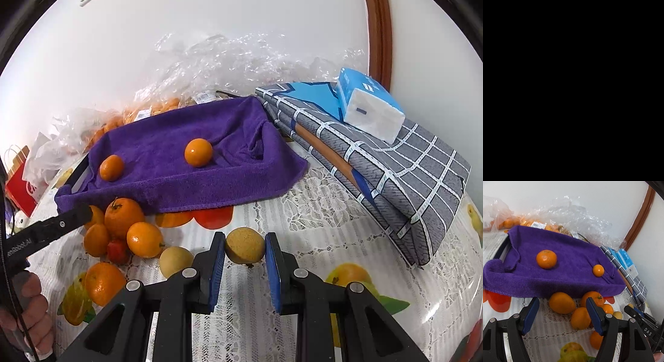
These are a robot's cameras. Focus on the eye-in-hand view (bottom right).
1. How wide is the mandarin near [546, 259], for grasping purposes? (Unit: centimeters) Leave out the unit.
4.2
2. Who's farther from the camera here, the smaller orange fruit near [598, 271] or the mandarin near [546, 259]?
smaller orange fruit
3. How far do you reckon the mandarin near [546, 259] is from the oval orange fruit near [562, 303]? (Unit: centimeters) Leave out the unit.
8.7
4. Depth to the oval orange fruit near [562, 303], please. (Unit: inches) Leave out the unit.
4.6
